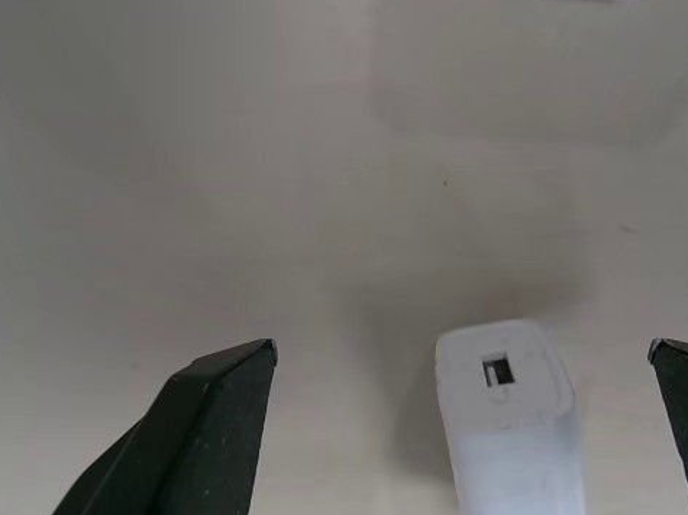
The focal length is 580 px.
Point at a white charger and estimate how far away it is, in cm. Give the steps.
Pixel: (501, 378)
Edges: (455, 481), (580, 460)
Apparent size = sqrt((580 - 455)^2 + (481 - 460)^2) = 127 px
Actual size ≈ 2.3 cm
Distance from the camera = focal length * actual size / apparent size = 580 * 2.3 / 127 = 10.5 cm
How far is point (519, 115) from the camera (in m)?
0.113
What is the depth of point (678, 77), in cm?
11.0
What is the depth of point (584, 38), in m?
0.107
